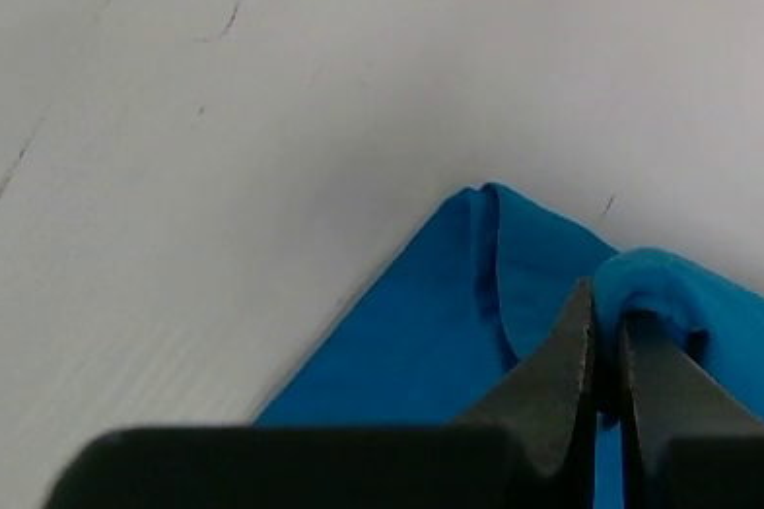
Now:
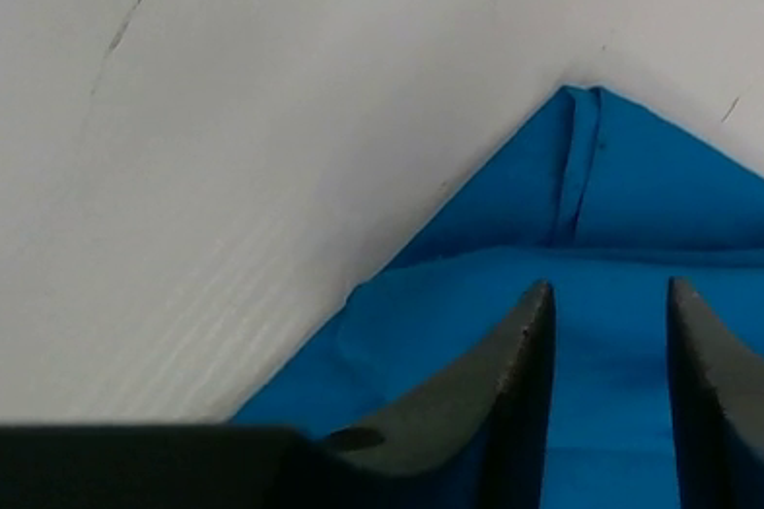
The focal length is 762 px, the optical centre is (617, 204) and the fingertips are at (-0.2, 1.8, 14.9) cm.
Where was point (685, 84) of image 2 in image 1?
[568, 181]
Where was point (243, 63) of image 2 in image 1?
[132, 205]
